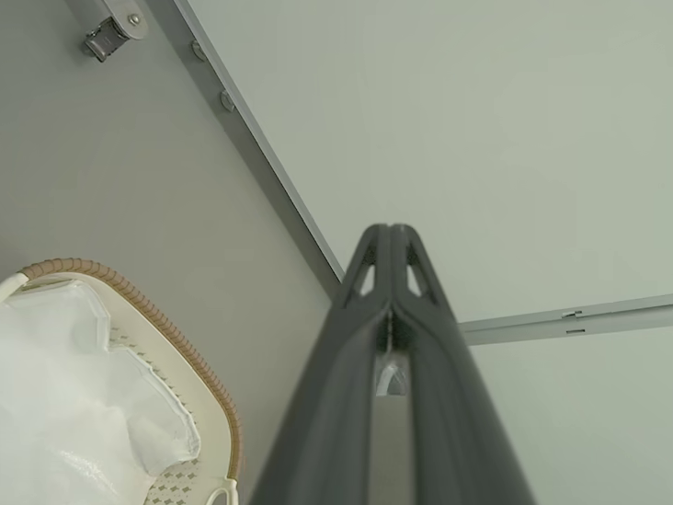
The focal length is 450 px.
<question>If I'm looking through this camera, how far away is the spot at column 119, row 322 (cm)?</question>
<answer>Somewhere near 43.5 cm.</answer>
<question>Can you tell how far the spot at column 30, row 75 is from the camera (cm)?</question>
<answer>The camera is 51.1 cm from the spot at column 30, row 75.</answer>
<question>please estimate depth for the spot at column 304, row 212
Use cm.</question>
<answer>Roughly 82.9 cm from the viewpoint.</answer>
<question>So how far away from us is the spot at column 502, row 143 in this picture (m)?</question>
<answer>0.643 m, roughly.</answer>
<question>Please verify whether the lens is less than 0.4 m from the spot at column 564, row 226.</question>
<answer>nope</answer>
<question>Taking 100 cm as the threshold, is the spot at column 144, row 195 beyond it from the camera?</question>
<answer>nope</answer>
